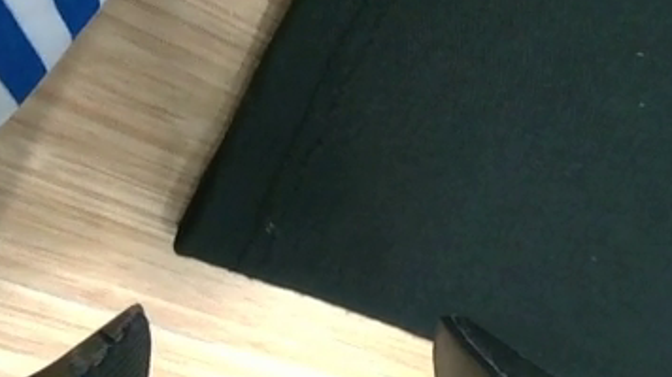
Tell me how far the end effector's fingertips are from the black cloth at (614, 68).
The black cloth at (614, 68) is 4.1 inches away.

